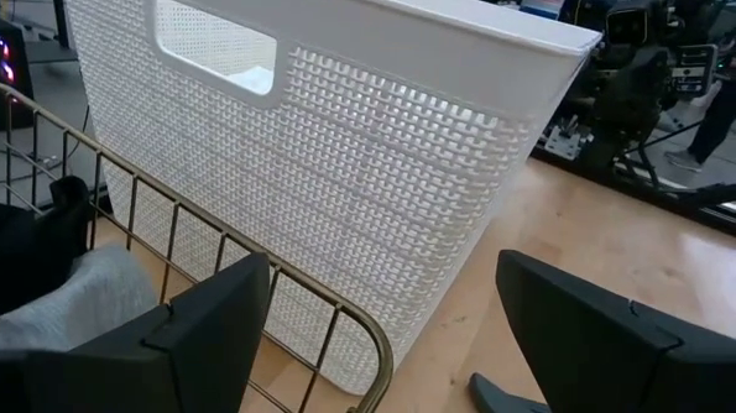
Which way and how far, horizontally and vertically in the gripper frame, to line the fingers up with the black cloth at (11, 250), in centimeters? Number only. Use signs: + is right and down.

-18.1, 4.1

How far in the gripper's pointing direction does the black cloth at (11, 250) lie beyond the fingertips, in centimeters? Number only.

8.4

